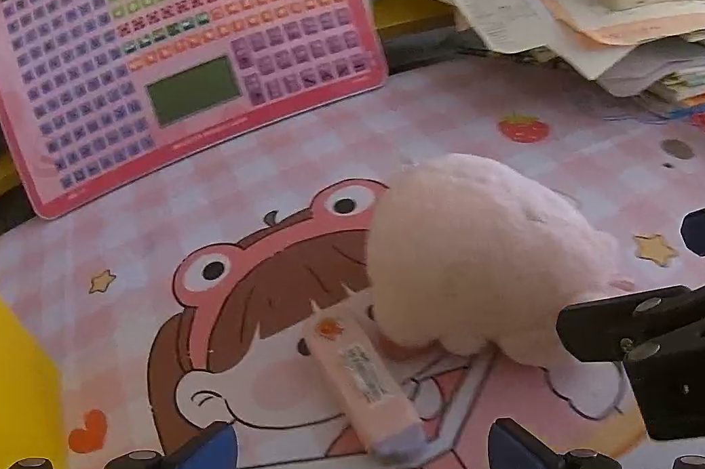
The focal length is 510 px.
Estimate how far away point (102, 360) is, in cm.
25.0
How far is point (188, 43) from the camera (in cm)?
34.3
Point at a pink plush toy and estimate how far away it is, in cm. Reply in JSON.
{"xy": [478, 256], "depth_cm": 17.8}
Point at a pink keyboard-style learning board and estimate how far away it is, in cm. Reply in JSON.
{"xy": [199, 20], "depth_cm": 33.8}
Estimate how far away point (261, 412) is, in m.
0.218
